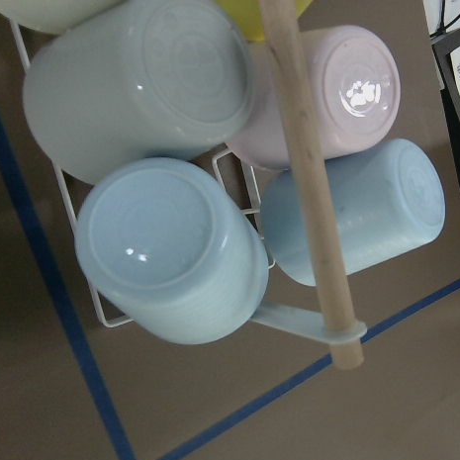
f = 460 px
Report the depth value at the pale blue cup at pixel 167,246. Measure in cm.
About 16.2cm from the camera.
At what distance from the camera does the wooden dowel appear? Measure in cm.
I'd say 16.8cm.
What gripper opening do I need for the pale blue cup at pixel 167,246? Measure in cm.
Roughly 5.5cm.
